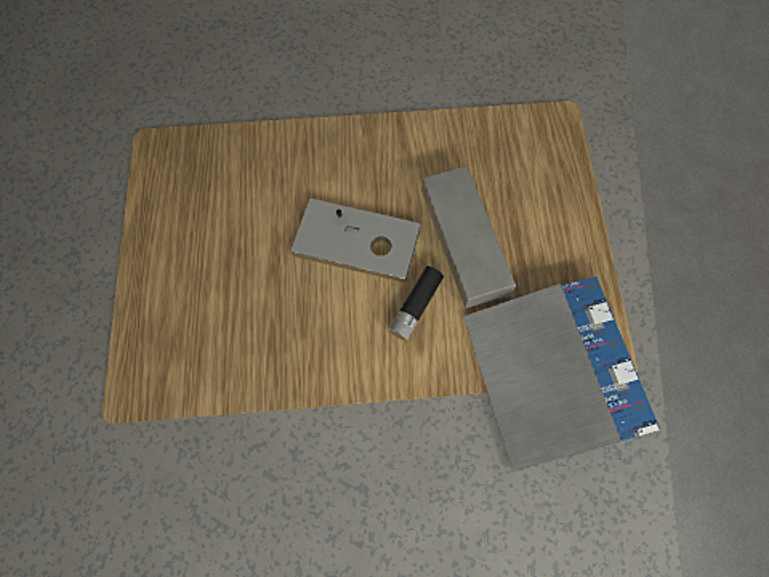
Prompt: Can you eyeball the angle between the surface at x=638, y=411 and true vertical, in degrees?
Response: 90°.

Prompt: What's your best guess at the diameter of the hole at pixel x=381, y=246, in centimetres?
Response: 2 centimeters.

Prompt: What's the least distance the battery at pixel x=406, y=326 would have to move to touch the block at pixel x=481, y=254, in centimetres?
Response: 1 centimeter.

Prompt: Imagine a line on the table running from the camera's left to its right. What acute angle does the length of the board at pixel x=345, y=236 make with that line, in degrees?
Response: 15°.

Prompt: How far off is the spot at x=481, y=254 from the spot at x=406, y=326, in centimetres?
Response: 9 centimeters.

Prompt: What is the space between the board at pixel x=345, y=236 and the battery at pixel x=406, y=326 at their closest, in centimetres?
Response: 1 centimeter.

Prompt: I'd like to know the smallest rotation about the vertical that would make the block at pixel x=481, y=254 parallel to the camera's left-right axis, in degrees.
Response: 73°.

